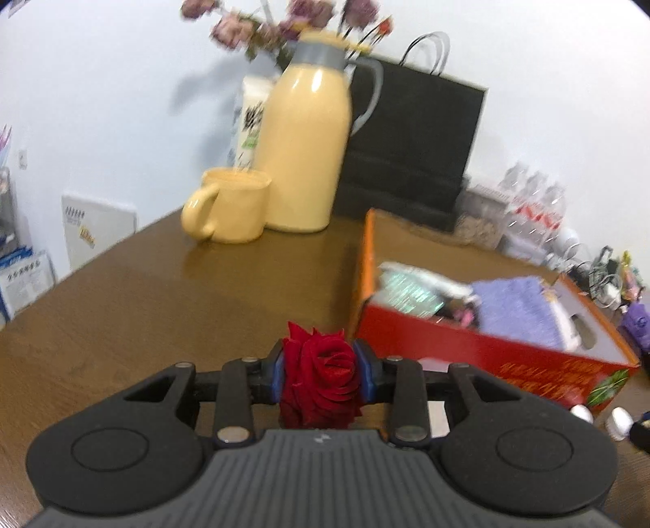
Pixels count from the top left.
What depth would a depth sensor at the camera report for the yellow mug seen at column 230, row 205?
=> 35.8 cm
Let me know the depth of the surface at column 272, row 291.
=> 30.5 cm
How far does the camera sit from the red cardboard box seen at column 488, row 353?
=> 18.7 cm
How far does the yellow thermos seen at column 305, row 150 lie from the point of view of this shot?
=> 40.2 cm
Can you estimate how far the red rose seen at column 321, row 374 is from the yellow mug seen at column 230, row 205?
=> 29.1 cm
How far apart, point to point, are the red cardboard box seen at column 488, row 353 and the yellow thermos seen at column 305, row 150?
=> 34.4 cm
